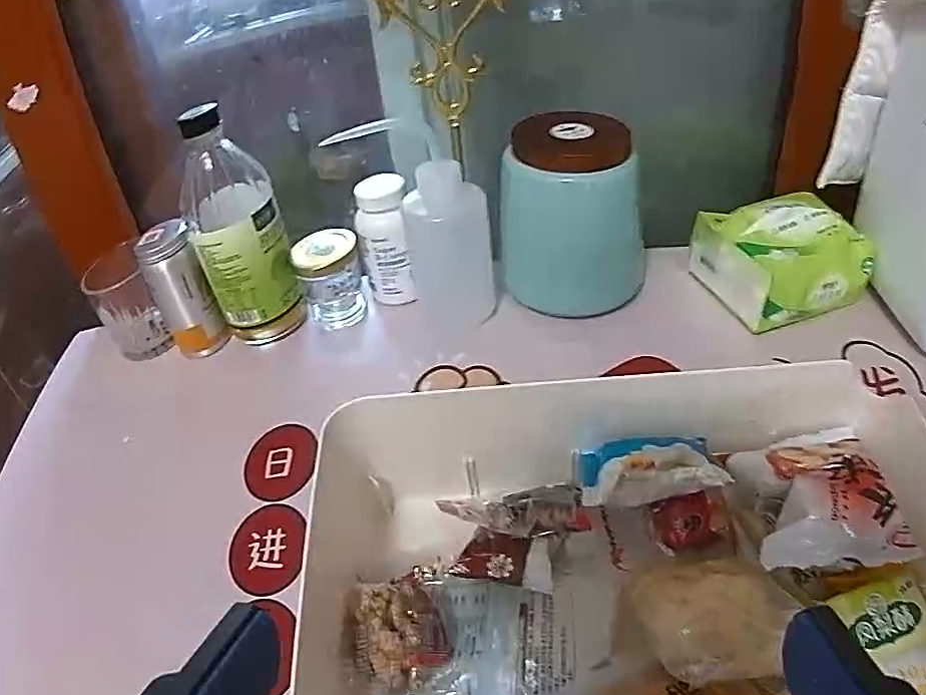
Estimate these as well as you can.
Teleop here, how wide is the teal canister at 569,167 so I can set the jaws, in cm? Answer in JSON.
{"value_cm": 10.1}
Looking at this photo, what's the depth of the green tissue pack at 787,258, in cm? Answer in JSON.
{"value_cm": 41.9}
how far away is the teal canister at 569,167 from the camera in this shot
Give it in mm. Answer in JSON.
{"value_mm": 385}
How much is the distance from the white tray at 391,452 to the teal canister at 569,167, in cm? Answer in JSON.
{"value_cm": 22.1}
